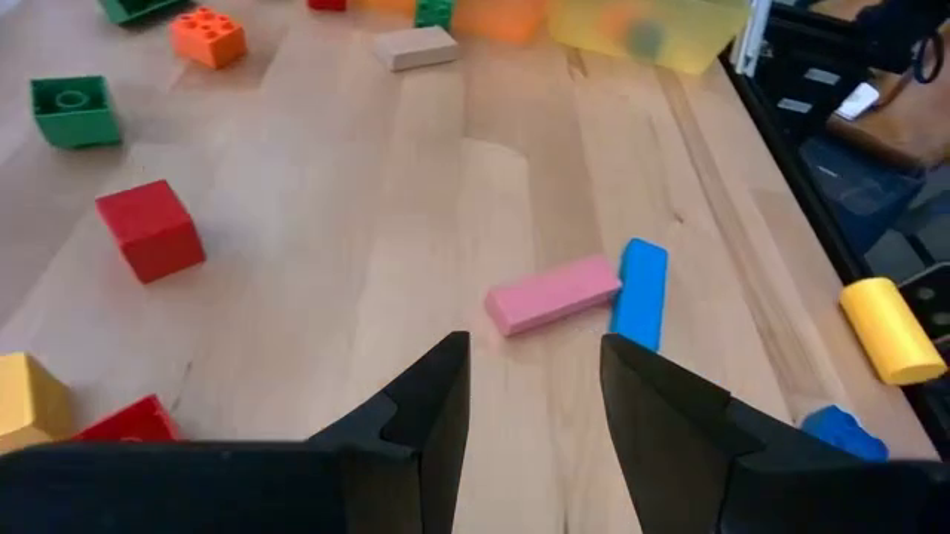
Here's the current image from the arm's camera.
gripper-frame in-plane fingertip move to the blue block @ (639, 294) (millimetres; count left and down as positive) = -78, 48
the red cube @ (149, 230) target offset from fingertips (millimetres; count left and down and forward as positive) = 153, -2, 102
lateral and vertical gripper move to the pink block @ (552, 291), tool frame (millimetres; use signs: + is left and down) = -28, 42
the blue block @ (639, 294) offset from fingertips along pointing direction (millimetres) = 151
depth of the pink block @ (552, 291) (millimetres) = 256
